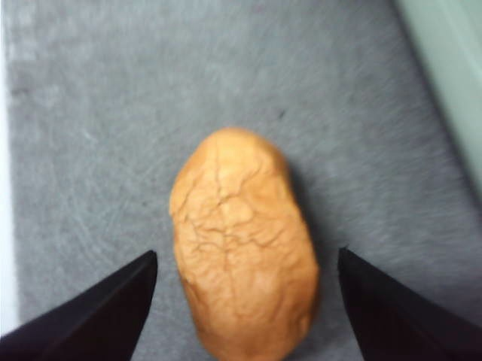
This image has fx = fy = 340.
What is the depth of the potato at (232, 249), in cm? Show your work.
Real size ~ 4.9 cm
Edges: (177, 267), (307, 227)
Apparent size = sqrt((307 - 177)**2 + (267 - 227)**2) = 136 px
Depth = focal length * real size / apparent size = 340 * 4.9 / 136 = 12.3 cm
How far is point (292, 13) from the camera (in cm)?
19.5
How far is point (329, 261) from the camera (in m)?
0.157
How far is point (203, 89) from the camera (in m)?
0.184
